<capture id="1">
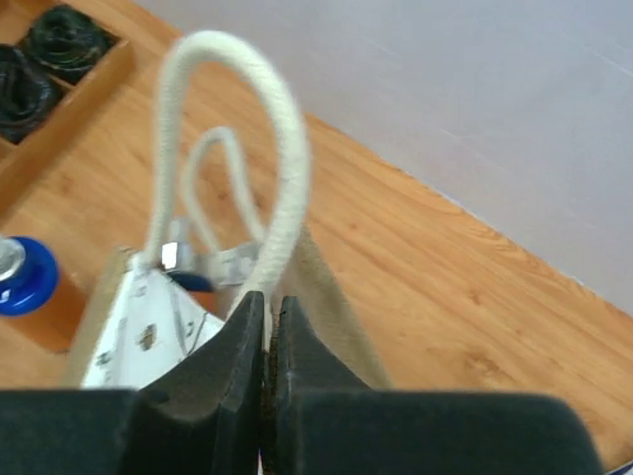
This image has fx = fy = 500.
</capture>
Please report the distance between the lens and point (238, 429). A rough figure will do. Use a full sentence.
Measured from the camera, point (238, 429) is 7 cm away.

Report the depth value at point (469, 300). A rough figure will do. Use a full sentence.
The distance between the lens and point (469, 300) is 53 cm.

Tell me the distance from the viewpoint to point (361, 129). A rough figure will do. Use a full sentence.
Seen from the camera, point (361, 129) lies at a depth of 57 cm.

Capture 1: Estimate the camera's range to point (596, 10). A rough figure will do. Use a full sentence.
Looking through the camera, point (596, 10) is about 35 cm away.

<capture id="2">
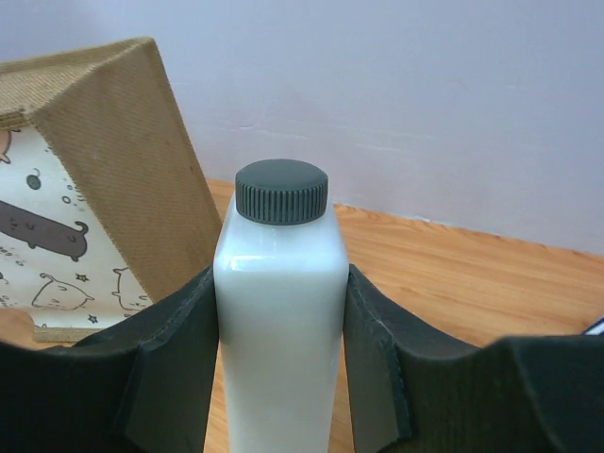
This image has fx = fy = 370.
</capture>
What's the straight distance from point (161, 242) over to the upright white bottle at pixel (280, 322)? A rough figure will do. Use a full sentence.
The actual distance between point (161, 242) and the upright white bottle at pixel (280, 322) is close to 20 cm.

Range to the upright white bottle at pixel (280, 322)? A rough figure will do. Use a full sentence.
The estimated depth of the upright white bottle at pixel (280, 322) from the camera is 12 cm.

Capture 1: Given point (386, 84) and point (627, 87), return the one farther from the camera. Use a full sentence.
Comparing point (386, 84) with point (627, 87), the object at greater depth is point (386, 84).

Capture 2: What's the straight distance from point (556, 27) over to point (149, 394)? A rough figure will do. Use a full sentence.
The direct distance between point (556, 27) and point (149, 394) works out to 33 cm.

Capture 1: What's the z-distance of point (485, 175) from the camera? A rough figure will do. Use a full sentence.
Relative to the camera, point (485, 175) sits at a depth of 52 cm.

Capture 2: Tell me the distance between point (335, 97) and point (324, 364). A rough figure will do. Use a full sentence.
Measured in 3D, the distance from point (335, 97) to point (324, 364) is 29 cm.

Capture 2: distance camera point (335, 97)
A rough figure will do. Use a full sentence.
The estimated depth of point (335, 97) from the camera is 36 cm.

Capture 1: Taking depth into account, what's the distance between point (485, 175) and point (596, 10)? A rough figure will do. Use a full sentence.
Point (596, 10) lies at a distance from point (485, 175) of about 20 cm.

